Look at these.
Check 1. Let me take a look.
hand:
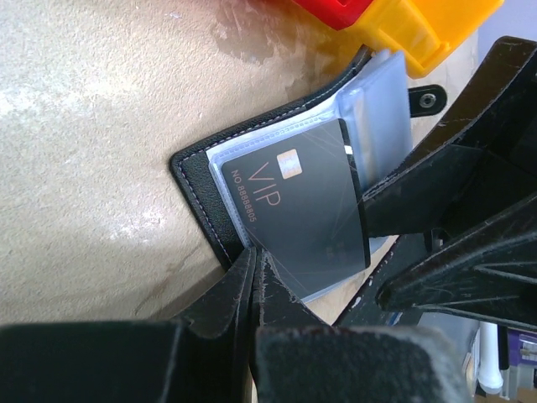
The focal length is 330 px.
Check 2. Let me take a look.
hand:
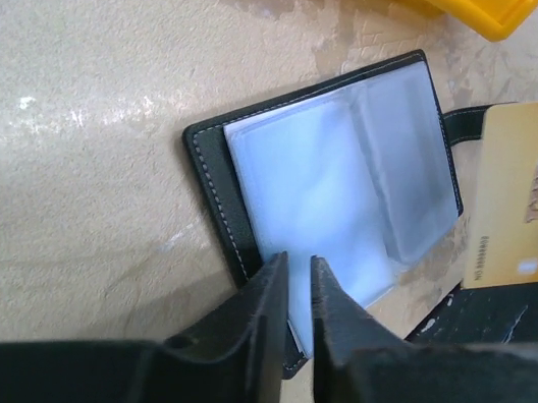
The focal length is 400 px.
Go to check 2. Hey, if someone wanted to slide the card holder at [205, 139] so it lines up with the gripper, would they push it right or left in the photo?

right

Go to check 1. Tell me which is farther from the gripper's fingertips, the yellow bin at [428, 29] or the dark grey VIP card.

yellow bin

